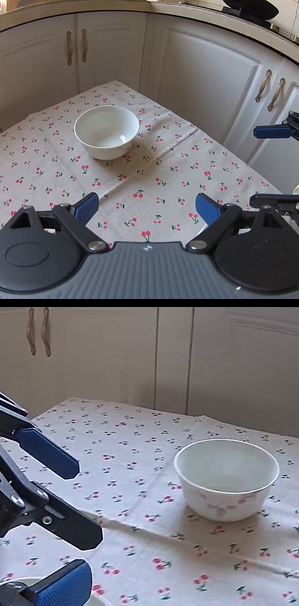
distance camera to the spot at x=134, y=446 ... 51.0cm
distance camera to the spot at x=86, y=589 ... 12.0cm
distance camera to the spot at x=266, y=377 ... 74.1cm
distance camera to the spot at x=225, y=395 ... 80.5cm
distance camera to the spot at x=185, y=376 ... 82.7cm
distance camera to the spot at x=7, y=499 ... 14.3cm
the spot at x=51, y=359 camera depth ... 97.5cm
